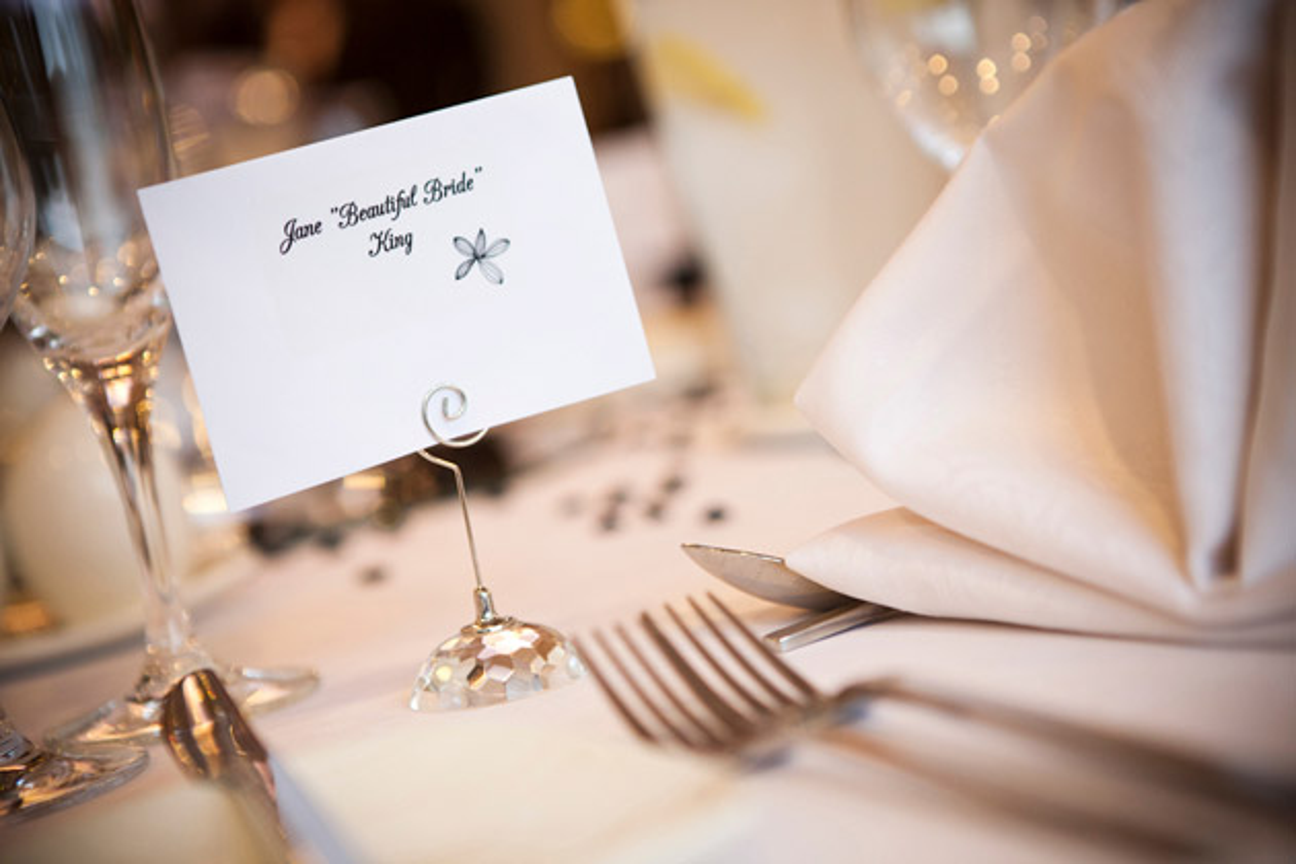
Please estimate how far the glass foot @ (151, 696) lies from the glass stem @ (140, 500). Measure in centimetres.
Looks like 4.3cm.

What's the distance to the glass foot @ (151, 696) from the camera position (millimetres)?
Somewhere near 392mm.

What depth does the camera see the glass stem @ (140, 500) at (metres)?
About 0.395m from the camera.

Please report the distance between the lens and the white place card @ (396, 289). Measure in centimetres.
About 35.8cm.

